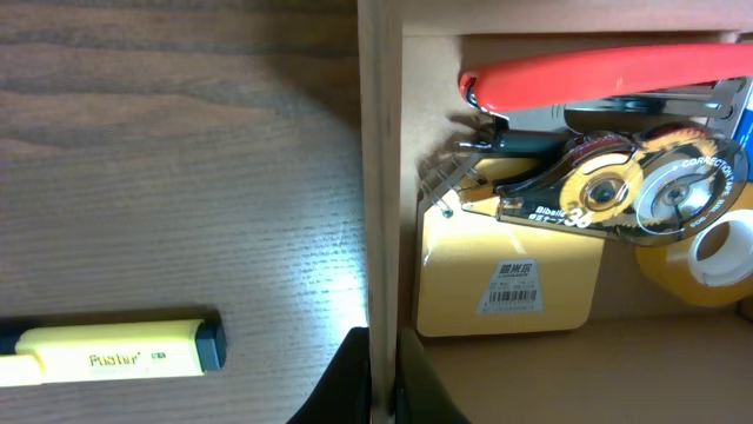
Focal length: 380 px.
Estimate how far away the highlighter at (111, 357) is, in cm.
17.0
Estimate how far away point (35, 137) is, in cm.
14.3
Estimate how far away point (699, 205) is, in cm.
14.0
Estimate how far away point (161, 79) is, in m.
0.139
